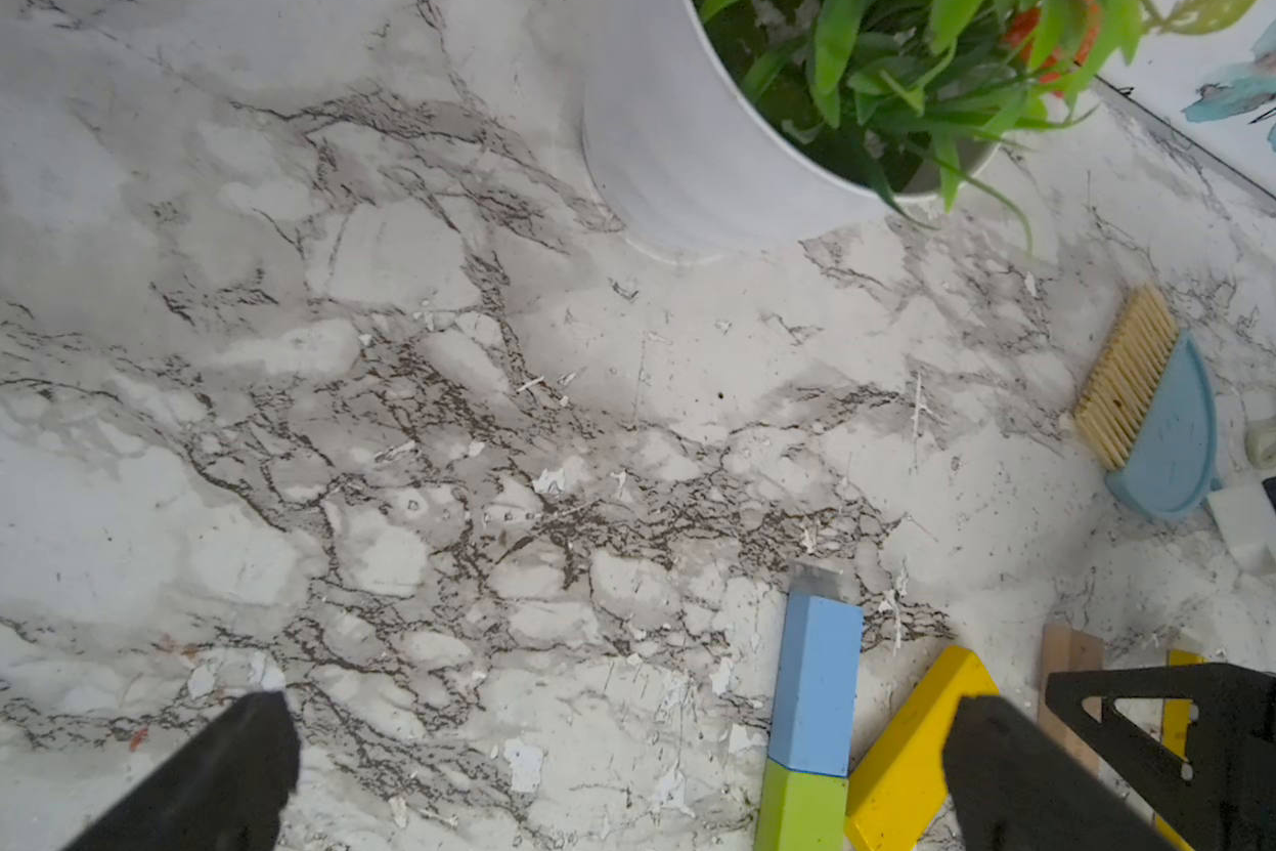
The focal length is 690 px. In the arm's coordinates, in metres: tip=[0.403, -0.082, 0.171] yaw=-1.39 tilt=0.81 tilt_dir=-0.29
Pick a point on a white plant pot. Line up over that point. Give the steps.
White plant pot: at (704, 181)
Spot straight below the gripper: (420, 596)
Gap right in the picture ~ 0.064 m
Gap up in the picture ~ 0.118 m
Picture right, in the arm's axes = (cos(yaw), sin(yaw)) = (cos(-1.39), sin(-1.39)) = (0.180, -0.984)
Picture up, in the arm's axes = (-sin(yaw), cos(yaw)) = (0.984, 0.180)
Move = gap right * picture right + gap up * picture up = 0.064 * (0.180, -0.984) + 0.118 * (0.984, 0.180) = (0.128, -0.042) m
Target = tip + move = (0.403, -0.082) + (0.128, -0.042) = (0.531, -0.124) m
Distance to move = sqrt(0.128**2 + (-0.042)**2) = 0.135 m
Lined up to begin with (within 0.02 m)? 0.135 >= 0.02, so no
